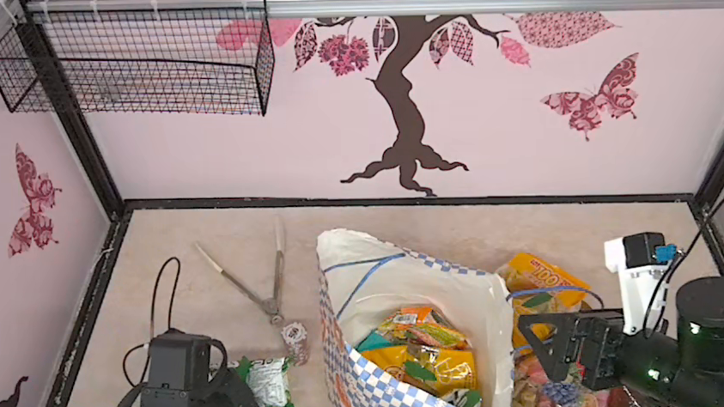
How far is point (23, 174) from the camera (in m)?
0.985
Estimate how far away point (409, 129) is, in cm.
117.1
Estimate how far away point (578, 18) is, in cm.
100.2
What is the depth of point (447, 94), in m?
1.111
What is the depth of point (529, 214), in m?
1.228
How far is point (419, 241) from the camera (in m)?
1.180
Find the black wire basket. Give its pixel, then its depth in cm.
(117, 63), 124.1 cm
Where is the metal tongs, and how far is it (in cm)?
(275, 314), 105.7 cm
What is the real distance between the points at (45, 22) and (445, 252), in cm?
74.8
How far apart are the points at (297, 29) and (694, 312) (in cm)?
77.2
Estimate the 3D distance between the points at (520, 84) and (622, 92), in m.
0.190
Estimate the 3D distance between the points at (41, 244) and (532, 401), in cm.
82.9
